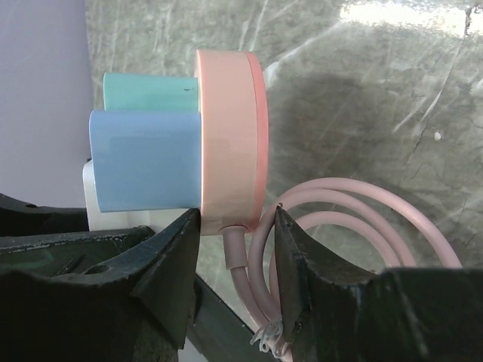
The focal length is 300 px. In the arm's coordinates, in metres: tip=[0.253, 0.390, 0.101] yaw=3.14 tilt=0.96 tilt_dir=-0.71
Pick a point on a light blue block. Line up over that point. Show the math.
Light blue block: at (146, 152)
Going straight down, the gripper lands at: (236, 216)
Gap right in the picture ≈ 0.000 m
Gap up in the picture ≈ 0.039 m
Picture right, in the arm's axes = (cos(yaw), sin(yaw)) = (cos(3.14), sin(3.14)) = (-1.000, 0.002)
Picture up, in the arm's axes = (-sin(yaw), cos(yaw)) = (-0.002, -1.000)
Move = gap right × picture right + gap up × picture up = 0.000 × (-1.000, 0.002) + 0.039 × (-0.002, -1.000) = (0.000, -0.039) m
Target = tip + move = (0.253, 0.390) + (0.000, -0.039) = (0.253, 0.351) m
Length of the move = √(0.000² + (-0.039)²) = 0.039 m
Already lined up (within 0.02 m)? 0.039 ≥ 0.02, so no
